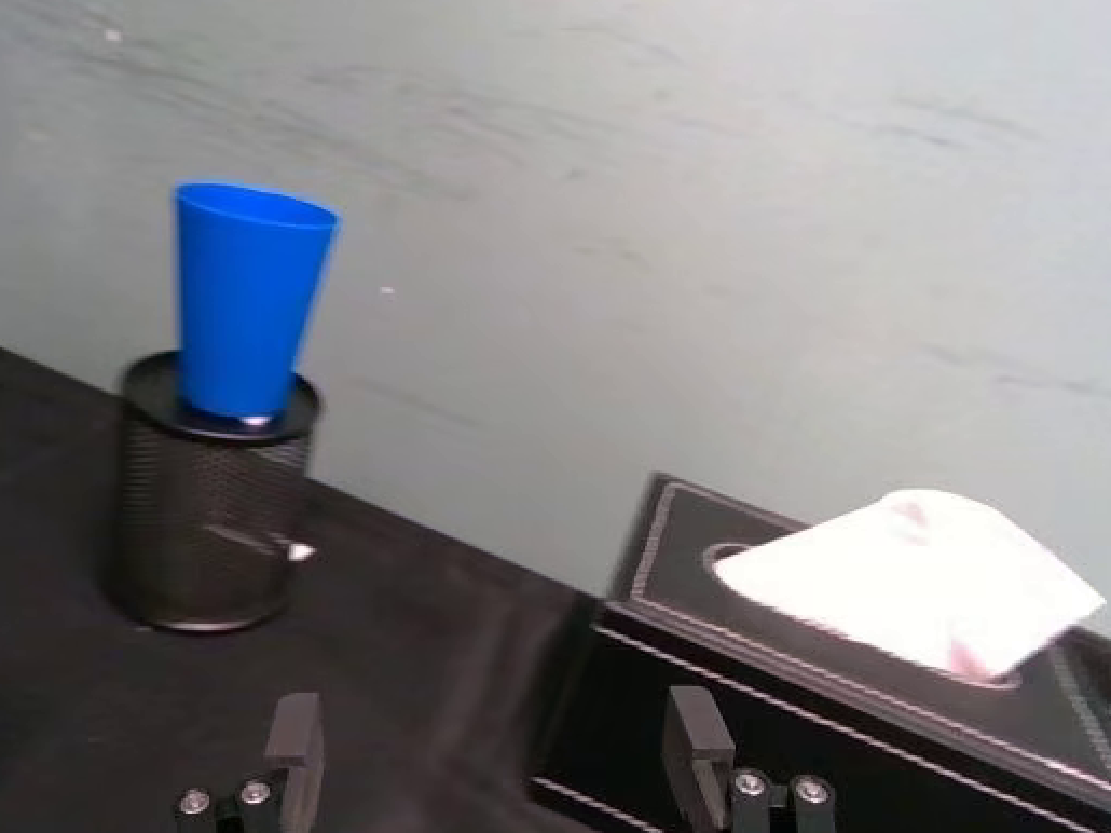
Planning a pinch grasp on the blue cup near (253, 247): how wide is it?
Options: 8.9 cm | 5.0 cm
5.0 cm
The blue cup near (253, 247) — real length?
Options: 14.3 cm | 6.2 cm | 9.4 cm | 4.1 cm
9.4 cm
How much distance separates the camera from the blue cup near (253, 247)?
Options: 30.3 cm | 47.6 cm
30.3 cm
